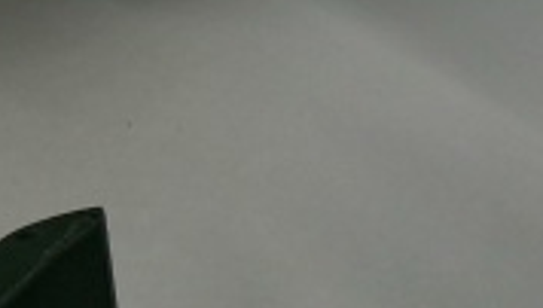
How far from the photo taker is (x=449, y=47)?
201 millimetres

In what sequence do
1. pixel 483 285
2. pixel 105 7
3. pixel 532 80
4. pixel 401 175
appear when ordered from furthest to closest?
pixel 105 7
pixel 532 80
pixel 401 175
pixel 483 285

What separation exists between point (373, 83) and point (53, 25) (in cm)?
9.8

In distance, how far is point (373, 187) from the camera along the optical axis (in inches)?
6.49

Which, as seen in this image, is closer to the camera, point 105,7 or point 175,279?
point 175,279

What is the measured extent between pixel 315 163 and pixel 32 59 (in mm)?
89

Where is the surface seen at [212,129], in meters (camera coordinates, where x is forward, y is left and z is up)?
(0.180, 0.015, 0.006)

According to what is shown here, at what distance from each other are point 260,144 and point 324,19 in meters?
0.057

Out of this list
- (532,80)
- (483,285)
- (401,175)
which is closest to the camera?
(483,285)

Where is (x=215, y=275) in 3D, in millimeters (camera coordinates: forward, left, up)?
(149, 12, -27)

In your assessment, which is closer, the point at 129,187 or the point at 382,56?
the point at 129,187

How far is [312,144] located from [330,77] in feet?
0.090

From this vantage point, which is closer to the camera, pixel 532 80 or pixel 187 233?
pixel 187 233

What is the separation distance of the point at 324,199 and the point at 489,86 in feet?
0.213

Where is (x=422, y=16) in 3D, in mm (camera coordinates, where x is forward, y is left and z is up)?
(212, -49, 44)

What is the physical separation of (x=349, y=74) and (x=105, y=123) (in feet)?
0.224

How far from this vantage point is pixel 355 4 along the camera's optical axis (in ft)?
0.710

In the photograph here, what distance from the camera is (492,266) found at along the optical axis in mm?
147

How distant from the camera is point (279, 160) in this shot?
0.172m

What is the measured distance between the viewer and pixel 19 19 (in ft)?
0.699

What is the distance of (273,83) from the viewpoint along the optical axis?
7.54 inches

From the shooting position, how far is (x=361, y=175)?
0.168 m

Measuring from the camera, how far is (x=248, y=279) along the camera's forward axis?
148mm
